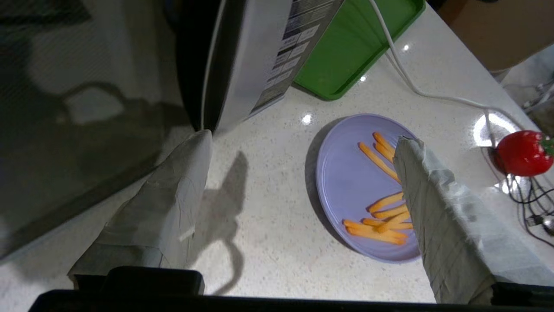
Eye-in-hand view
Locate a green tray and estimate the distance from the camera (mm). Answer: x=346, y=56, 433 mm
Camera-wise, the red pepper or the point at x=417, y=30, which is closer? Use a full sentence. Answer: Comparing the red pepper and the point at x=417, y=30, the smaller distance from the camera belongs to the red pepper.
